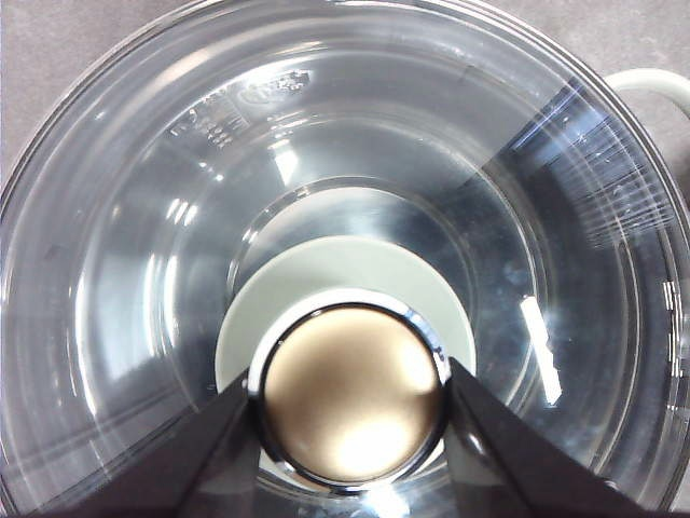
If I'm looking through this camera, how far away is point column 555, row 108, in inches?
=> 6.8 inches
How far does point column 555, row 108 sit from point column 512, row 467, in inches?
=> 5.3 inches
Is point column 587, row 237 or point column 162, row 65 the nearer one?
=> point column 162, row 65
